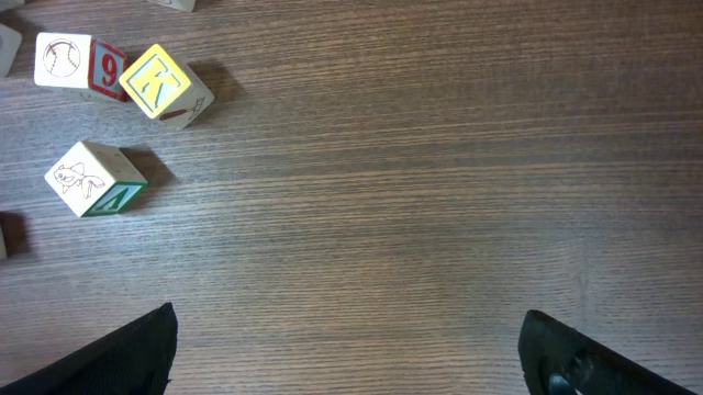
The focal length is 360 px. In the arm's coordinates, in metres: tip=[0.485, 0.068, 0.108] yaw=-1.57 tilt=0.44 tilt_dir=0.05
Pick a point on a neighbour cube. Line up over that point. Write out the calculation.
Neighbour cube: at (79, 65)
Going straight down, the gripper lands at: (352, 257)
Error right in the image ≈ -0.148 m
Error up in the image ≈ 0.105 m
Image right, in the arm's axes = (cos(yaw), sin(yaw)) = (cos(-1.57), sin(-1.57)) = (0.001, -1.000)
Image up, in the arm's axes = (-sin(yaw), cos(yaw)) = (1.000, 0.001)
Move = error right · image right + error up · image up = -0.148 · (0.001, -1.000) + 0.105 · (1.000, 0.001) = (0.105, 0.148) m
Target = tip + move = (0.485, 0.068) + (0.105, 0.148) = (0.590, 0.216) m
Distance to move = √(0.105² + 0.148²) = 0.181 m
Lined up to begin with (within 0.02 m)? 0.181 ≥ 0.02, so no
